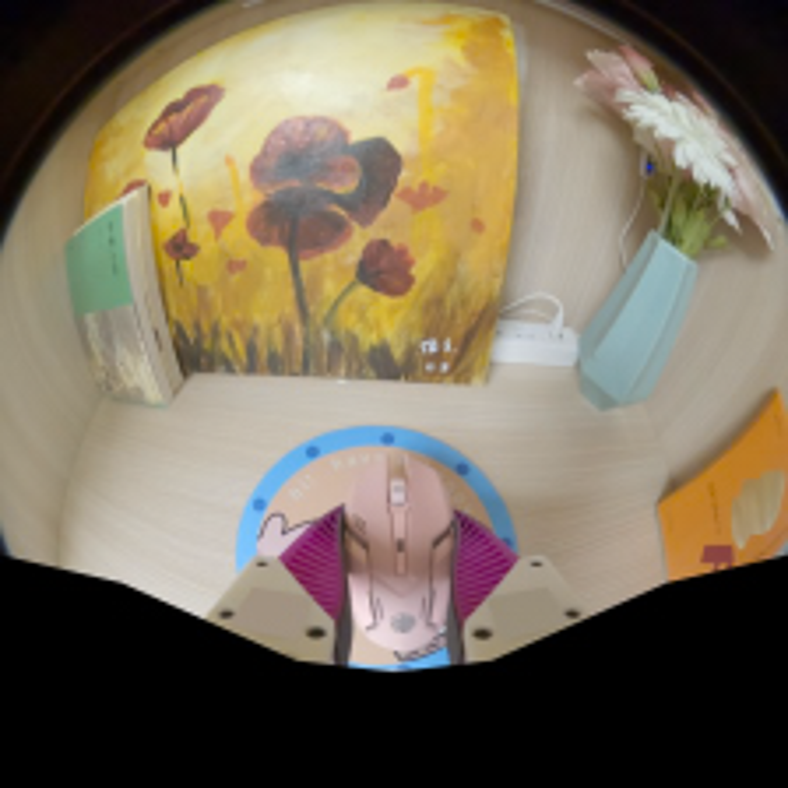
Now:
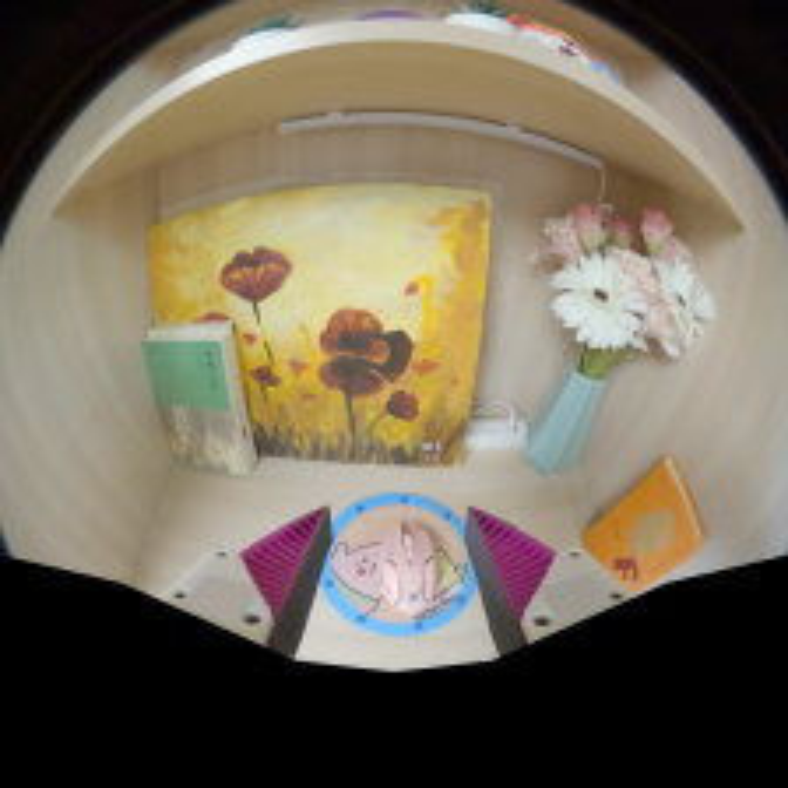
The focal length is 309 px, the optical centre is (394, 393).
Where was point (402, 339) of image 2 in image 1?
[383, 150]
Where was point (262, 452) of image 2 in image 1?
[186, 367]
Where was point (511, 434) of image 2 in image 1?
[557, 344]
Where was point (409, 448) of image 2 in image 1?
[399, 349]
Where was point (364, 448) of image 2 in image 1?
[324, 349]
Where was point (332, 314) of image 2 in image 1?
[270, 131]
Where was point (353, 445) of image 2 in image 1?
[306, 343]
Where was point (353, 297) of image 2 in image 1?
[305, 105]
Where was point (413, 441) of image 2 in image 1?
[405, 336]
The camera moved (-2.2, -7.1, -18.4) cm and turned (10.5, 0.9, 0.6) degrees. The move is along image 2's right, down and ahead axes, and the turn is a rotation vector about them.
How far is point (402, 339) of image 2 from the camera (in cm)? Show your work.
In image 1: (383, 150)
Lens distortion: too large to triangulate
Depth: about 38.0 cm
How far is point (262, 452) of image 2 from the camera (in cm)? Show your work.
In image 1: (186, 367)
Lens distortion: too large to triangulate
Depth: about 47.8 cm
